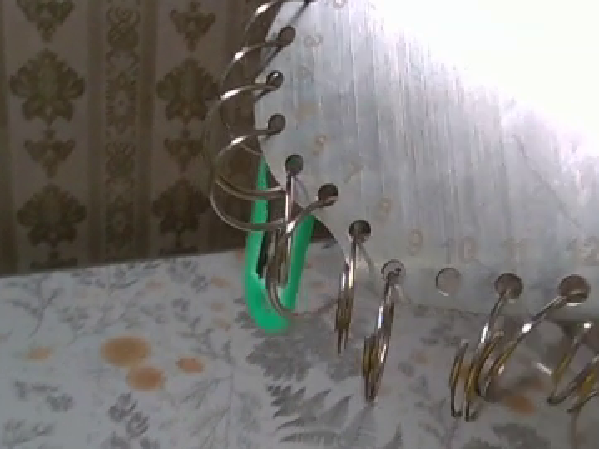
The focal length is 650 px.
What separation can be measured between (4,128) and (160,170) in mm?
165

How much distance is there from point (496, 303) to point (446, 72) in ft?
0.13

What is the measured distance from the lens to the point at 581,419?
536 millimetres

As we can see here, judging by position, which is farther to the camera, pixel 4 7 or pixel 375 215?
pixel 4 7

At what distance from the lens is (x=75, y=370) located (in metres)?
0.51

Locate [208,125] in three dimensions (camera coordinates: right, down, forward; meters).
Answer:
(-0.101, -0.111, 0.748)

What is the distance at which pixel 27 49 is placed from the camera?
62.8 centimetres

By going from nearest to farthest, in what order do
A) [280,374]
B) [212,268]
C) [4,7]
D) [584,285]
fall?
[584,285], [280,374], [4,7], [212,268]

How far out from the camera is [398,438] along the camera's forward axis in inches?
19.21

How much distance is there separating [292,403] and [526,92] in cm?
44.3

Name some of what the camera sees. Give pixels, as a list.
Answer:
- keyring (598, 112)

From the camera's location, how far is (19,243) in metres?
0.70

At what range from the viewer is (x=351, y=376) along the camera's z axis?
0.55 meters

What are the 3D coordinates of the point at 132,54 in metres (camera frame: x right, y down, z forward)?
(-0.168, -0.171, 0.676)

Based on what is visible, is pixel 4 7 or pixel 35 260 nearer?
pixel 4 7

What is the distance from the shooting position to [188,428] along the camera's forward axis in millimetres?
470

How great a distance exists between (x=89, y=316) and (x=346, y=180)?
1.677ft

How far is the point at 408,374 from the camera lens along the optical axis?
56.5 cm
